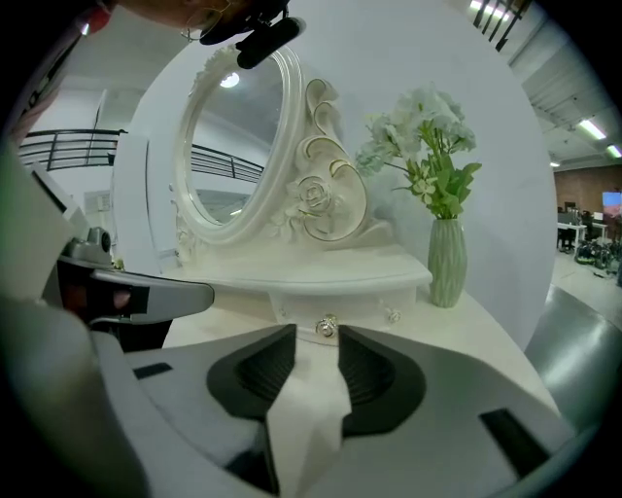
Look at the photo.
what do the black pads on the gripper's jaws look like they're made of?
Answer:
they look like they're made of ribbed black rubber or a similar soft plastic.
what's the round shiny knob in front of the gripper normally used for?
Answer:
pulling a drawer open
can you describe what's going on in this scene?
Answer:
a gripper is pointed at a white, ornate dressing table with a mirror, a small drawer and a vase of pale flowers on it. another gripper-like device is visible on the left, and part of a person's face with glasses shows at the top. behind it all is a big indoor space with railings, ceiling lights and desks off to the right.
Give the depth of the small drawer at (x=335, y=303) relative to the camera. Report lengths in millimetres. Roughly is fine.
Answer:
134 mm.
